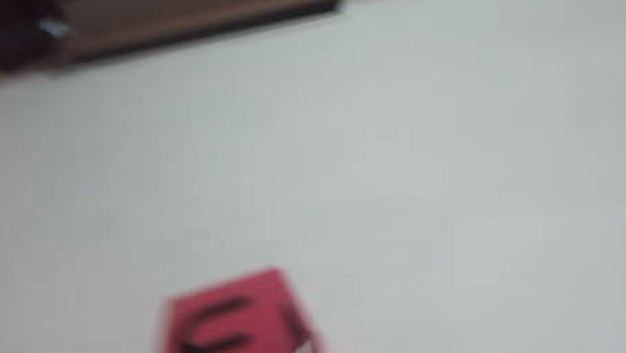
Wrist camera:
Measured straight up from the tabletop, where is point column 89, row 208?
Around 0.000 m.
